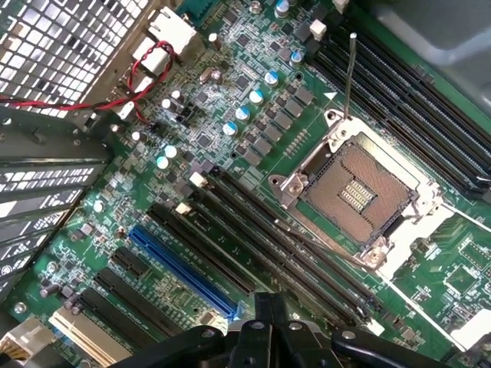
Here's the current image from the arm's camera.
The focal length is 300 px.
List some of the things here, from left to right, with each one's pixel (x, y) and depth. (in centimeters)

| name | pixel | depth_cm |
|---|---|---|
| white plastic connector | [31, 335] | 20.8 |
| white PCI slot | [87, 334] | 20.8 |
| black PCIe slot | [114, 284] | 20.8 |
| black PCIe slot | [119, 322] | 21.2 |
| black RAM slot | [123, 257] | 20.5 |
| blue PCIe slot | [140, 236] | 20.3 |
| white plastic connector | [166, 24] | 16.9 |
| black PCIe slot | [182, 232] | 20.1 |
| blue and silver capacitor | [230, 129] | 19.4 |
| blue and silver capacitor | [242, 114] | 19.2 |
| black PCIe slot | [246, 238] | 20.3 |
| blue and silver capacitor | [256, 96] | 19.1 |
| blue and silver capacitor | [271, 79] | 18.9 |
| black PCIe slot | [278, 239] | 20.3 |
| blue and silver capacitor | [296, 58] | 18.7 |
| black PCIe slot | [321, 63] | 19.0 |
| black PCIe slot | [397, 110] | 18.9 |
| green motherboard | [445, 281] | 20.4 |

